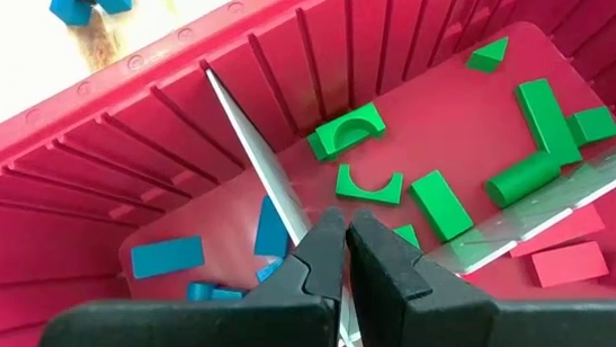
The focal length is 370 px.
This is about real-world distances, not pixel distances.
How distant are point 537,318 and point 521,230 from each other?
0.185m

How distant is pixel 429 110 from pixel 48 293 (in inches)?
15.02

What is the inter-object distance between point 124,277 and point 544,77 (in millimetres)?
490

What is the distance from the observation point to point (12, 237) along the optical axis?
259 millimetres

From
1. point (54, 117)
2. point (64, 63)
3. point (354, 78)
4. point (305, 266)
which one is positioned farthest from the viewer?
point (64, 63)

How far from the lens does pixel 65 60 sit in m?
0.454

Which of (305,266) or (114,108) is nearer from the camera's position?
(305,266)

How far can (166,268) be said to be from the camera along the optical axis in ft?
1.200

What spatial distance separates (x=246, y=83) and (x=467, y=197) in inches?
9.82

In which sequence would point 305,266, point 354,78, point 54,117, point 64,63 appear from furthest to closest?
1. point 64,63
2. point 354,78
3. point 54,117
4. point 305,266

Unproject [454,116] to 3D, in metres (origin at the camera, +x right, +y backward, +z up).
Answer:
(0.156, -0.384, 0.061)

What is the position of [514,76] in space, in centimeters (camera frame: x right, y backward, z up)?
(22.3, -38.5, 10.6)

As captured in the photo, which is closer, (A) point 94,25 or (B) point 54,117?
(B) point 54,117

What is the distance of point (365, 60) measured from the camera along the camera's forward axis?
0.303 meters

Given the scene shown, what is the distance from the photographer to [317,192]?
1.251 ft

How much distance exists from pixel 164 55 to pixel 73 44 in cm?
34.6

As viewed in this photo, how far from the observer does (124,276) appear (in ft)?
1.259

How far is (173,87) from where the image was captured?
217mm

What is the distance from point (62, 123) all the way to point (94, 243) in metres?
0.181

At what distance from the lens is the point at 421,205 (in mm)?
349

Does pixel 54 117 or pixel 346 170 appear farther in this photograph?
pixel 346 170

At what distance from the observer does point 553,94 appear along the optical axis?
14.72 inches

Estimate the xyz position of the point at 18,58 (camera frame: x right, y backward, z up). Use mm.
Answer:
(-366, -461, 146)
